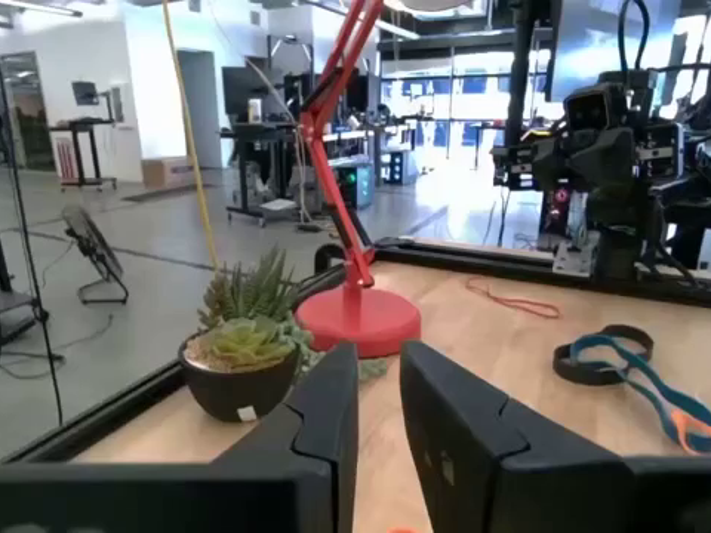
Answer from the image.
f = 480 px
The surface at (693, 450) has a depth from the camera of 0.4m.
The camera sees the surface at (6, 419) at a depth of 1.5m.
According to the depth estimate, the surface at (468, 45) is 4.4m from the camera.
